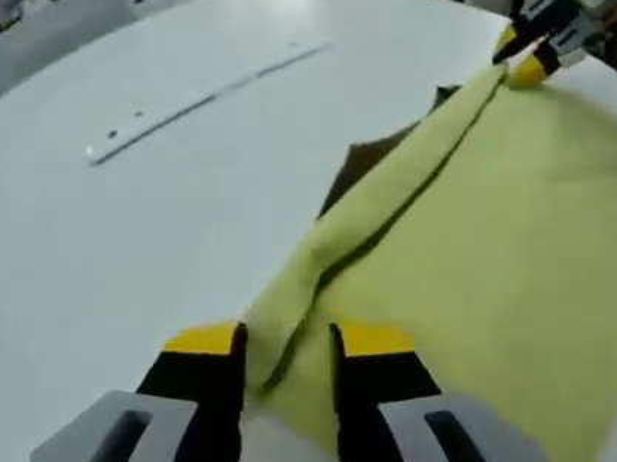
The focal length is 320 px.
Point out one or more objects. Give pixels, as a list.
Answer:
- brown template (367,161)

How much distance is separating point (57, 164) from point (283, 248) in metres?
0.244

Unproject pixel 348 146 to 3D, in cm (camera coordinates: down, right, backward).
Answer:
(-5.7, 2.8, -20.8)

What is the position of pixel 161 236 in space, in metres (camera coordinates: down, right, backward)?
(0.005, -0.086, -0.173)

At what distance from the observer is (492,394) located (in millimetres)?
104

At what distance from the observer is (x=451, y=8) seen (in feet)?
1.472

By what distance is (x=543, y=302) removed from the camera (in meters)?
0.125

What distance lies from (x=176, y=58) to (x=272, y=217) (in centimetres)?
30.9

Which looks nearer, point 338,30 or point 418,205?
point 418,205

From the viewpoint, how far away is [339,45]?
321 mm

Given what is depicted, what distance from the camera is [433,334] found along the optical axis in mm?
124

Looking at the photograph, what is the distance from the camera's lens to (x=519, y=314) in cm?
12.3

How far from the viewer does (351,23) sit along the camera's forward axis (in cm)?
37.5

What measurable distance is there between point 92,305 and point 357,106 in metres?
0.236

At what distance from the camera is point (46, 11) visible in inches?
18.61

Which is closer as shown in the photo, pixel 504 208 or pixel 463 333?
pixel 463 333

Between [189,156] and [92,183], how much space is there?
8.6cm

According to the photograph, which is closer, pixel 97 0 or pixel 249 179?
pixel 249 179
